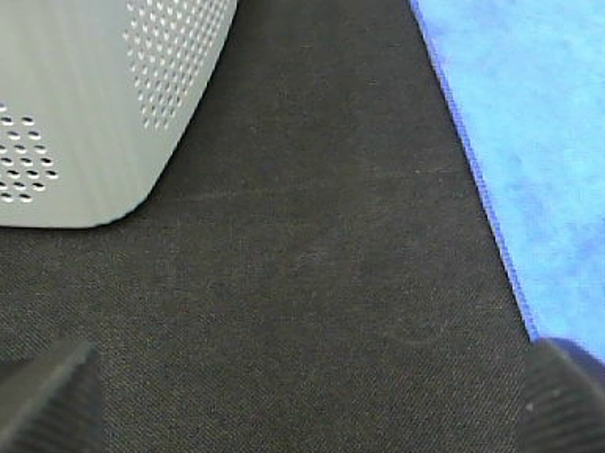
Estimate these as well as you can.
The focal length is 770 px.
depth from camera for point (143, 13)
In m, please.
0.398
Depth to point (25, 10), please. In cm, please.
32.2
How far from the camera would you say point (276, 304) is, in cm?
41.8
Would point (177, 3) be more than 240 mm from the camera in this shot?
yes
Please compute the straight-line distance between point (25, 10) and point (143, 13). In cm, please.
8.5
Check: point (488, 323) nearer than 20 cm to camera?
no
